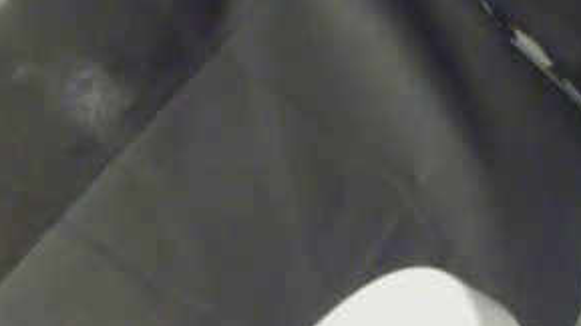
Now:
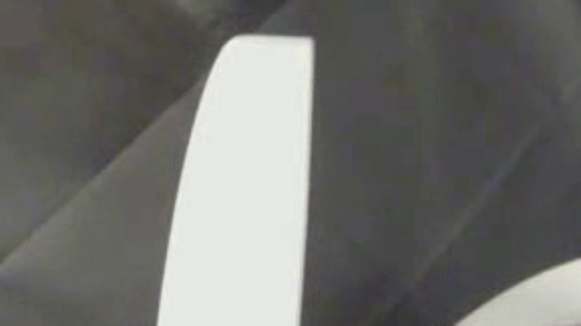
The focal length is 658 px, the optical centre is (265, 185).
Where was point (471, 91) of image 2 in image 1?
[332, 187]
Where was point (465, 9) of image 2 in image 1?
[318, 108]
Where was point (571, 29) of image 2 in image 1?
[426, 113]
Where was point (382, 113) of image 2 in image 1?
[246, 218]
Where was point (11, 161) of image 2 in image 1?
out of view
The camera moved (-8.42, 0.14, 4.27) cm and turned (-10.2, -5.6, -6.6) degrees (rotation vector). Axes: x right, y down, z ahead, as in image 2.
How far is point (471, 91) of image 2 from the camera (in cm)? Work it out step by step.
In image 1: (332, 187)
Lens distortion: too large to triangulate
Estimated depth ≈ 82.8 cm
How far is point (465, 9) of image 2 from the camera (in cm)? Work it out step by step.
In image 1: (318, 108)
Lens distortion: too large to triangulate
Estimated depth ≈ 83.4 cm
